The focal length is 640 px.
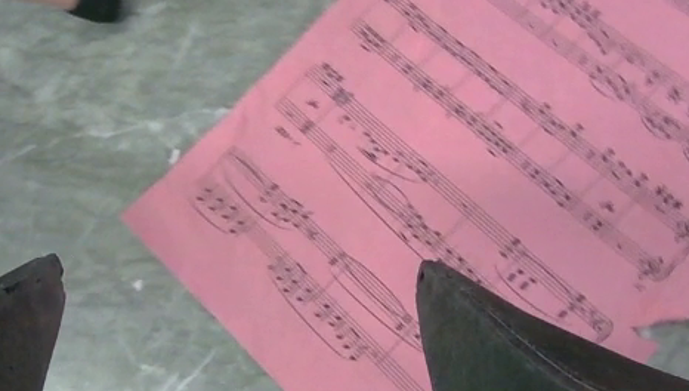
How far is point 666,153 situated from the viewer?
0.30 m

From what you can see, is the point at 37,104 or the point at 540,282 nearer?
the point at 540,282

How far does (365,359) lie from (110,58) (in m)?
0.21

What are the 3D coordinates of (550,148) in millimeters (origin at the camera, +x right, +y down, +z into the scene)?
(91, -21, 302)

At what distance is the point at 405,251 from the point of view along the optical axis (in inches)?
11.85

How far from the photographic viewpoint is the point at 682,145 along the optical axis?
29.6 centimetres

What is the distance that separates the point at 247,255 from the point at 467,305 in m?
0.20

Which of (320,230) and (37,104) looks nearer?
(320,230)

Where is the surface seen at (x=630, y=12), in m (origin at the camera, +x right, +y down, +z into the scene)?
(0.128, -0.083, 0.309)

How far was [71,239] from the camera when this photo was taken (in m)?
0.32

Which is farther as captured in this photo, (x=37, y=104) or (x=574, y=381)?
(x=37, y=104)

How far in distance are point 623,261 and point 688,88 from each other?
0.08m

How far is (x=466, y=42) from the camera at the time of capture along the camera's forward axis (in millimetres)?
316

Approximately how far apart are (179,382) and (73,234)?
3.77 inches

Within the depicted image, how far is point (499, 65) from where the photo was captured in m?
0.31

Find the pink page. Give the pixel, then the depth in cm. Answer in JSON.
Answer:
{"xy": [507, 126], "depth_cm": 30.6}

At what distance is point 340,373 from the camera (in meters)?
0.29

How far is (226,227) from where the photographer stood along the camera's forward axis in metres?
0.31
